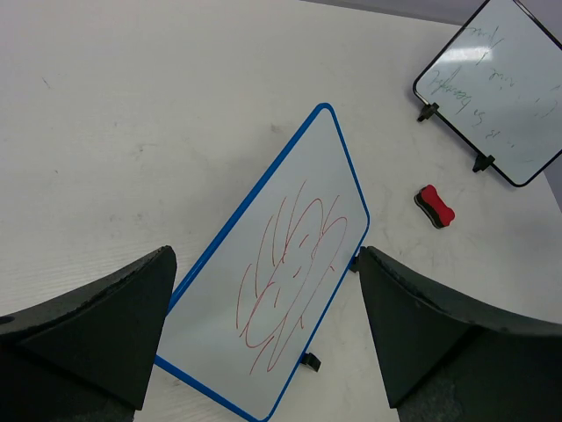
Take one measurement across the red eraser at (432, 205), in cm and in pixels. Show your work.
True span ≈ 7.3 cm
Edge pixels: (420, 189), (448, 224)
Span in the image = √((448 − 420)² + (224 − 189)²) = 45 px
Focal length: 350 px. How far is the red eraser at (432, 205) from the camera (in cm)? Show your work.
Depth = focal length × true span ÷ span in the image = 350 × 7.3 ÷ 45 = 56.8 cm
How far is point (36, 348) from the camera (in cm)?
6.4
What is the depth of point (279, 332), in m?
0.362
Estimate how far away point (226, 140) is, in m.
0.480
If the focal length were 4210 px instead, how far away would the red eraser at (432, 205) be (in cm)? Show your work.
Depth = focal length × true span ÷ span in the image = 4210 × 7.3 ÷ 45 = 683.0 cm
